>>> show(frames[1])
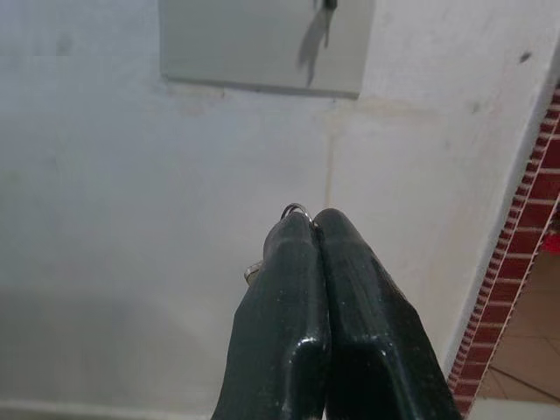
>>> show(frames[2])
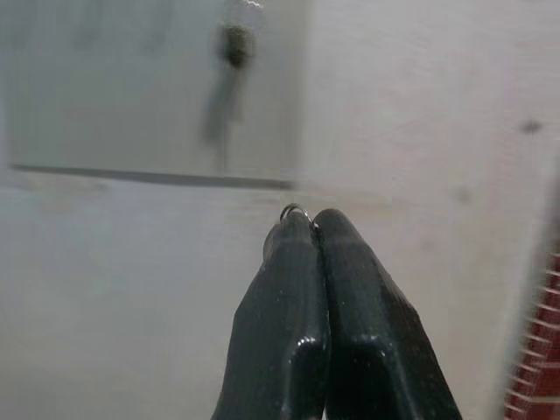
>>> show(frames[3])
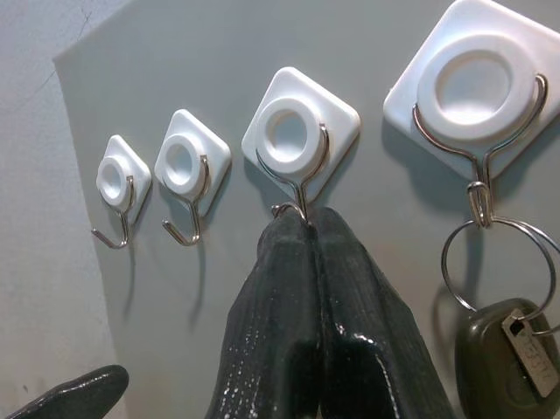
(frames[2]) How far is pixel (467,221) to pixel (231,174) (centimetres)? 24.3 centimeters
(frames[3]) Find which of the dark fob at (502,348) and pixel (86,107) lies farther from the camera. pixel (86,107)
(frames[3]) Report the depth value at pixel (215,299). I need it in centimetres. 17.8 centimeters
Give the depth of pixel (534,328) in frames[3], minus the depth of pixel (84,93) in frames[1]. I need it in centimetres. -43.4 centimeters
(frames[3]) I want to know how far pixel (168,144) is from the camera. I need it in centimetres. 16.8 centimeters
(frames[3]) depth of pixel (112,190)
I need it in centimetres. 20.9 centimeters
